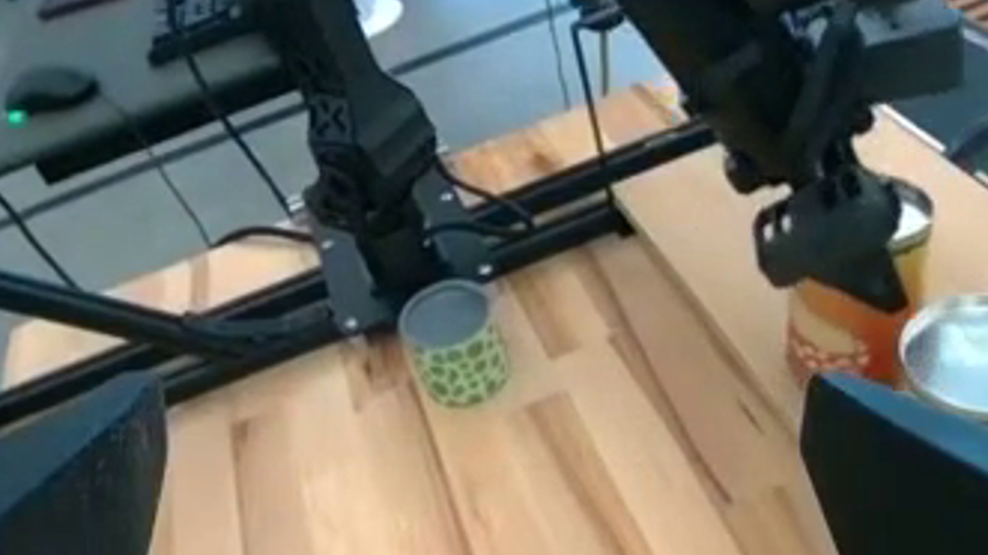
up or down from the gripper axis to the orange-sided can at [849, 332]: down
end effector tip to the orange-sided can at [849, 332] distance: 16.9 in
